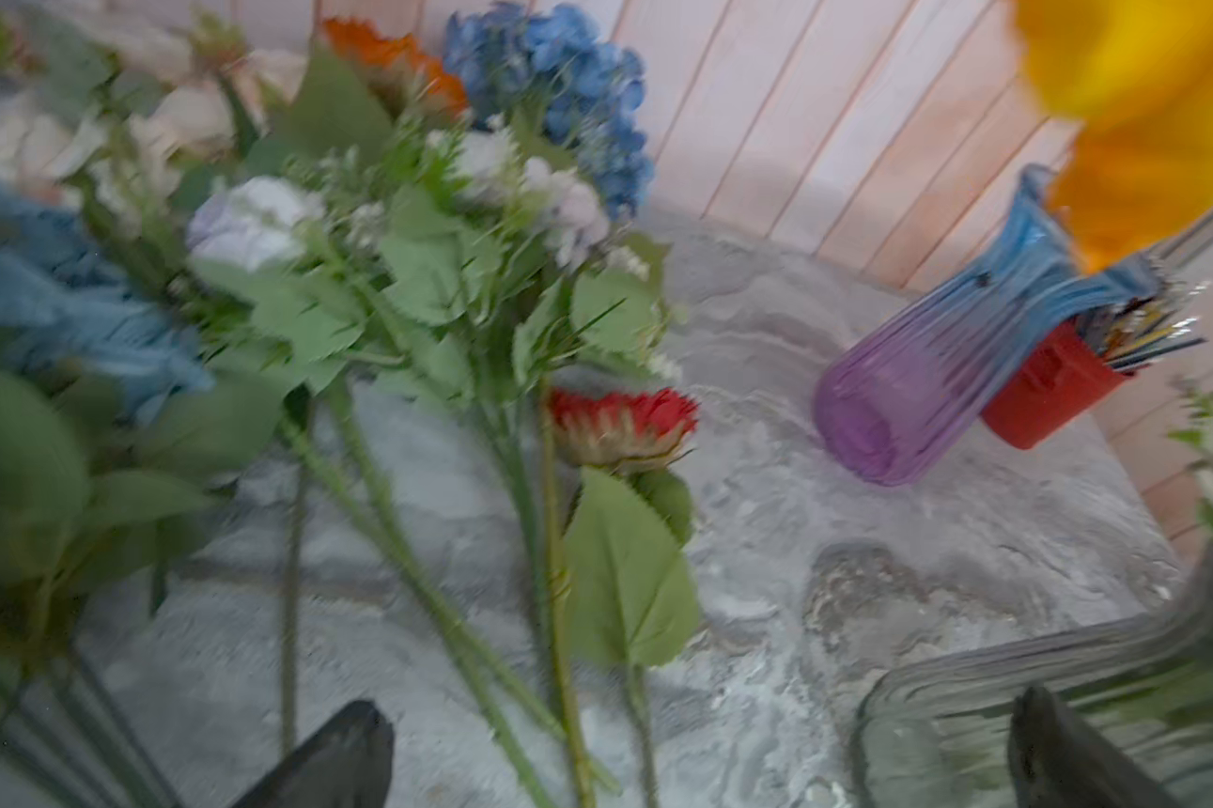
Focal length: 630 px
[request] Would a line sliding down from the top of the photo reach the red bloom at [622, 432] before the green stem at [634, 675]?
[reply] Yes
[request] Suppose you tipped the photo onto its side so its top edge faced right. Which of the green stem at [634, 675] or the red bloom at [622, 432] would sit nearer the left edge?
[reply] The green stem
